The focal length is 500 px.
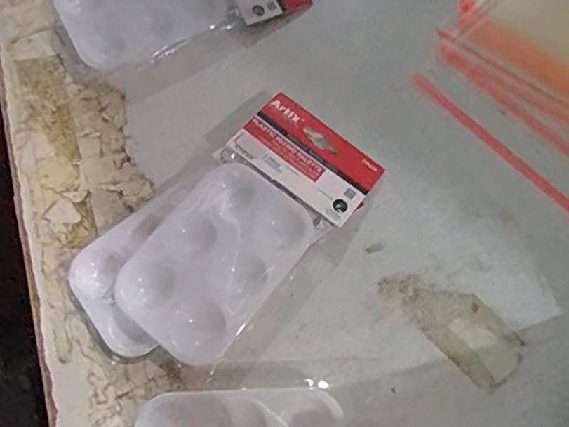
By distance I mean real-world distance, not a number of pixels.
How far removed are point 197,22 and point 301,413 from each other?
30.7 cm

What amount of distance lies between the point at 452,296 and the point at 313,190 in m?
0.12

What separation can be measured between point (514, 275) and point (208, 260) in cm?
20.7

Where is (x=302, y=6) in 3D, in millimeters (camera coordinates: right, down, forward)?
(16, -176, 422)

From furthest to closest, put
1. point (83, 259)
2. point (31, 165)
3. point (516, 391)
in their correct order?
point (31, 165), point (83, 259), point (516, 391)

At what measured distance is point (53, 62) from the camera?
1.374ft

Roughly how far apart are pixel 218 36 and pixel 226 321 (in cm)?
23.4

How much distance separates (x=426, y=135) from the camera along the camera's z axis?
1.218 feet

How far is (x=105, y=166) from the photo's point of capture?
383 mm

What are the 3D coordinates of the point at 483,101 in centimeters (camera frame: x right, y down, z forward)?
(15.5, -8.8, 38.1)

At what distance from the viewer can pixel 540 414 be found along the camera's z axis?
0.30 m

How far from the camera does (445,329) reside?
32.2 cm

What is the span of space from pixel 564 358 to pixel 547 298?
1.55 inches

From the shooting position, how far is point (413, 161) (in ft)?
1.19

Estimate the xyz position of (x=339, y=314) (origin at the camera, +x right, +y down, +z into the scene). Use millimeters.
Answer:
(37, 68, 329)

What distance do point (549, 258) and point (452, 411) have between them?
125 millimetres

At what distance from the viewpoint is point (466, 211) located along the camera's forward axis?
35.1 centimetres

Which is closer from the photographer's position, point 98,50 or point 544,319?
point 544,319

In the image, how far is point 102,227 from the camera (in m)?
0.36

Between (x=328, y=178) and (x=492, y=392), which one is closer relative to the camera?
(x=492, y=392)

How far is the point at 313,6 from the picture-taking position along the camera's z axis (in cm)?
42.2

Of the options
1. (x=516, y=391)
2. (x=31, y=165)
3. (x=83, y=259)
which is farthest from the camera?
(x=31, y=165)

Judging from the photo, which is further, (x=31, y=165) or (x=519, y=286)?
(x=31, y=165)
